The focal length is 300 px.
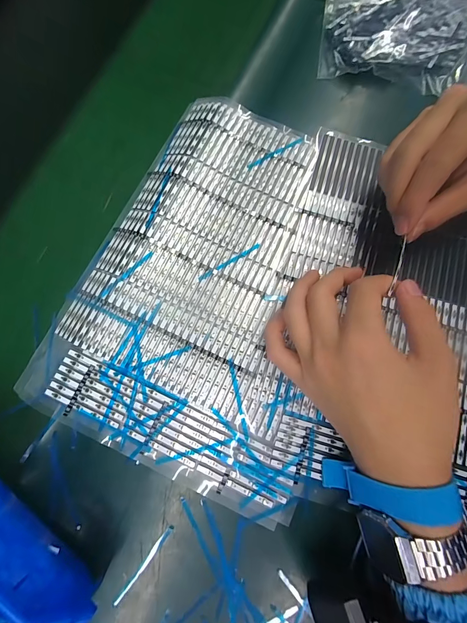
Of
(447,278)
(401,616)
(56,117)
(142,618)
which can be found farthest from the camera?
(56,117)

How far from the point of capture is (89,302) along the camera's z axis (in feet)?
0.788

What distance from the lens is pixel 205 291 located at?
250 millimetres

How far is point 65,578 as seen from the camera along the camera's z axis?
7.13 inches

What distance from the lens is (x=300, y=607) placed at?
0.693 ft

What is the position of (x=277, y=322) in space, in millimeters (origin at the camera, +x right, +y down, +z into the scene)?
(32, 8, 233)

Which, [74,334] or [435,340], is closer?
[435,340]

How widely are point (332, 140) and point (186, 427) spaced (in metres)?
0.284

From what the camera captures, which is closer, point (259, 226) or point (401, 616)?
point (401, 616)

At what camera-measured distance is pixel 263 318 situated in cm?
24.9

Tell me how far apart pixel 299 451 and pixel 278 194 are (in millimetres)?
214

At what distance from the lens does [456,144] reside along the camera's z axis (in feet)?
0.649

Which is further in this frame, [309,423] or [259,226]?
[259,226]

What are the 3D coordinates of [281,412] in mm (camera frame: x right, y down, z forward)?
(36, 77, 233)

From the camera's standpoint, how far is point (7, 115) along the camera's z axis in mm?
416

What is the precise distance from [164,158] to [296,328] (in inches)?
7.84

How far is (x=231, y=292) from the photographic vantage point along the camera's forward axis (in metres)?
0.251

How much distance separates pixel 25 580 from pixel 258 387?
175 millimetres

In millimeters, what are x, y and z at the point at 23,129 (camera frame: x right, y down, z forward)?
(-310, -268, 434)

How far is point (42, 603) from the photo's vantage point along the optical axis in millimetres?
158

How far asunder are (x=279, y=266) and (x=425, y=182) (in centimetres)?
11.5

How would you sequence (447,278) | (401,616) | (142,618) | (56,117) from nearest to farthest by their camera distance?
1. (401,616)
2. (142,618)
3. (447,278)
4. (56,117)

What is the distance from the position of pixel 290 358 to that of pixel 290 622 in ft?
0.585
